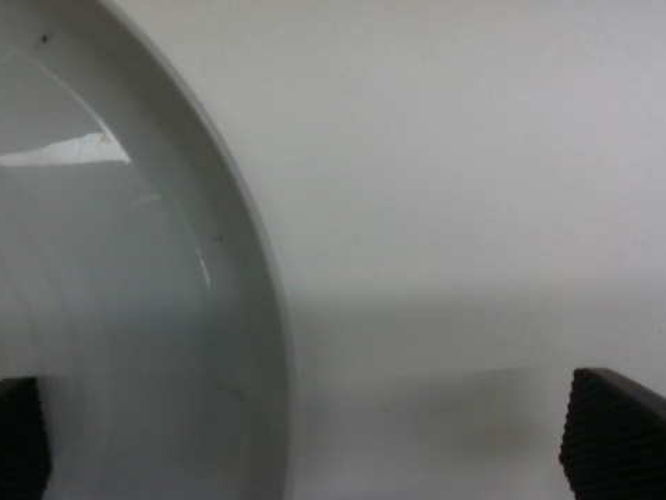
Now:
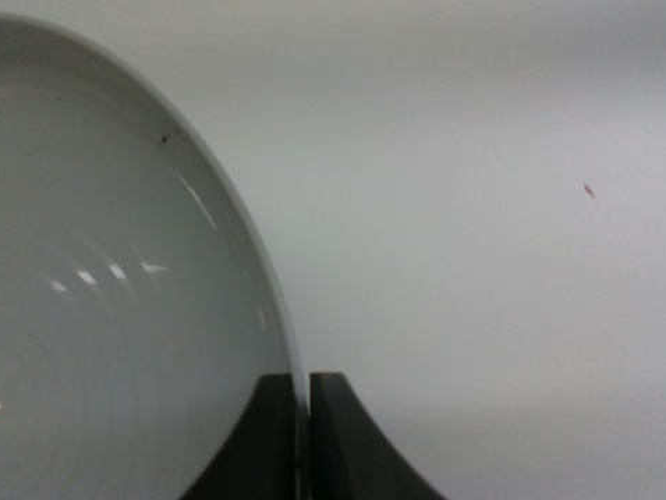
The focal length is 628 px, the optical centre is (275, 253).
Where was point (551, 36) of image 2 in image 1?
out of view
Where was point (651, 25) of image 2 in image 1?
out of view
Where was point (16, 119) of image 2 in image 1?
out of view
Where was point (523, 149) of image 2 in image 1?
[604, 29]
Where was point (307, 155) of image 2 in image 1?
[264, 21]
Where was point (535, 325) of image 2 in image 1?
[600, 304]
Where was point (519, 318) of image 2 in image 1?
[577, 293]
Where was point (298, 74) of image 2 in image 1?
out of view
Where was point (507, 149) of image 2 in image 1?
[581, 28]
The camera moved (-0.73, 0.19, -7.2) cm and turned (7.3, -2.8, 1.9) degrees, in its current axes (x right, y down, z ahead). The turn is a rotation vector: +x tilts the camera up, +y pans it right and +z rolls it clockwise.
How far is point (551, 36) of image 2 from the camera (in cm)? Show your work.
Match in image 1: out of view, so can't triangulate
Depth by eye ≈ 20.4 cm
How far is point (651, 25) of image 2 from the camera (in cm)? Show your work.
Match in image 1: out of view, so can't triangulate
Depth by eye ≈ 20.5 cm
